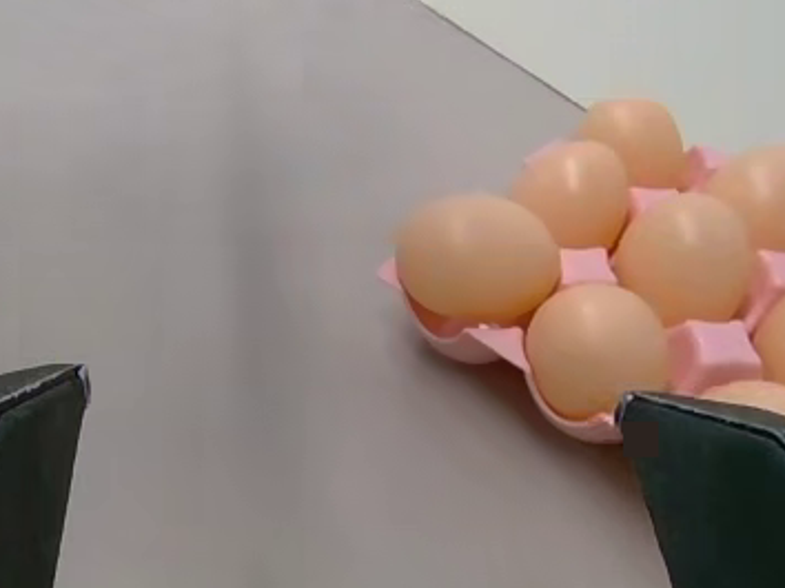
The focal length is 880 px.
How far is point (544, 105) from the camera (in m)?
0.389
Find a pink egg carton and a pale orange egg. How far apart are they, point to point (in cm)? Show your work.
Pink egg carton: at (710, 351), depth ≈ 24.7 cm
Pale orange egg: at (686, 256), depth ≈ 26.4 cm
Offset across the image ≈ 2.9 cm
Depth offset = 26.4 − 24.7 = 1.7 cm
Distance = √(offset across the image² + depth offset²) = √(2.9² + 1.7²) = 3.4 cm
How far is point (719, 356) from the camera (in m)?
0.246
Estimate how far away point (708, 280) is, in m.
0.262
